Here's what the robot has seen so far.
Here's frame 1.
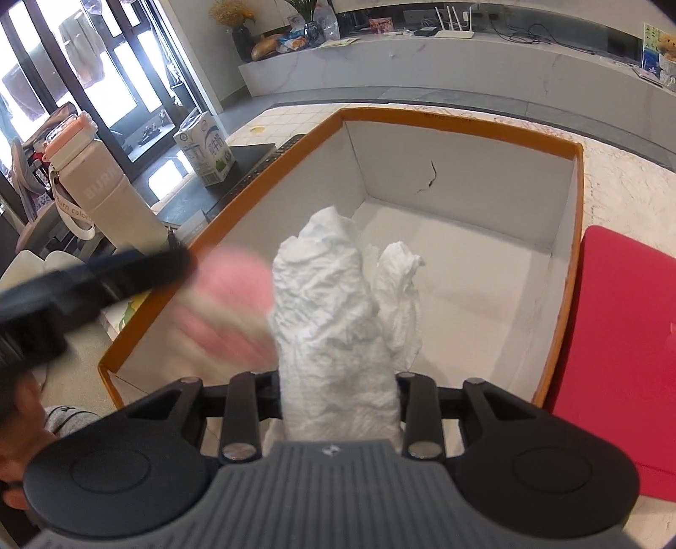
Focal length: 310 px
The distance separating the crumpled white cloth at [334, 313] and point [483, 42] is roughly 1.60m.
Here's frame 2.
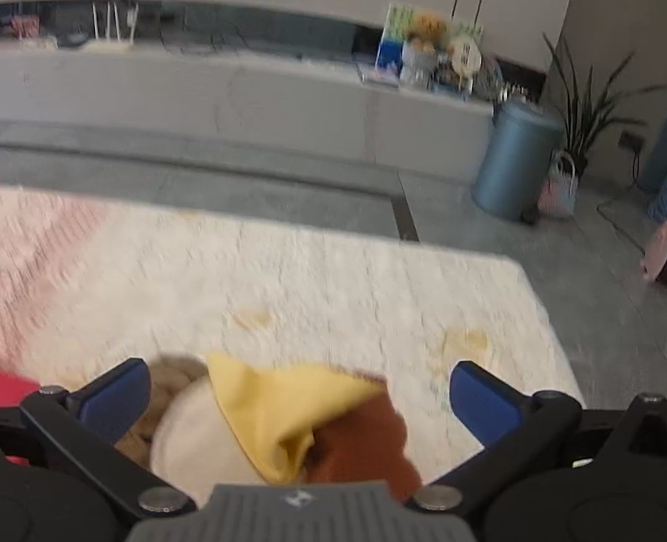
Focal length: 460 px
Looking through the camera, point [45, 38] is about 1.47m away.
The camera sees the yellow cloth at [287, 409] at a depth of 0.25m.
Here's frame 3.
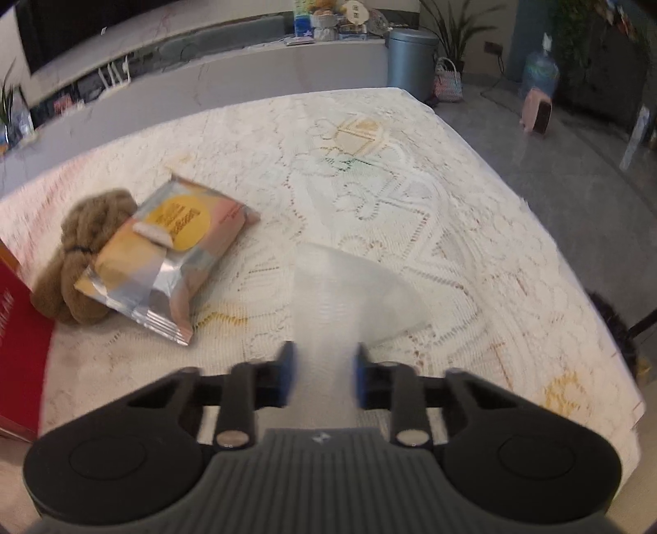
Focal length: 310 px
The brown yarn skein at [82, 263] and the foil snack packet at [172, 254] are 0.07m apart.
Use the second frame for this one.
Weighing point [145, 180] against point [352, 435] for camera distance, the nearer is point [352, 435].
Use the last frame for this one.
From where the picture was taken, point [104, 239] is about 0.18m away.
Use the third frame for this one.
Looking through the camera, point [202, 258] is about 0.18m away.
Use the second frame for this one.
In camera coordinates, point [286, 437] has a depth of 0.25m.
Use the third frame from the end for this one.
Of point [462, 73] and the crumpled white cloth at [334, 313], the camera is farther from point [462, 73].
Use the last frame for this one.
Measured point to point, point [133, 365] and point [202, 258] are 0.08m apart.
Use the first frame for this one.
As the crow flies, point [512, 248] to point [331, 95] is 1.80m.
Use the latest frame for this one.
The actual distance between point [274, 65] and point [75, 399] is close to 1.55m.
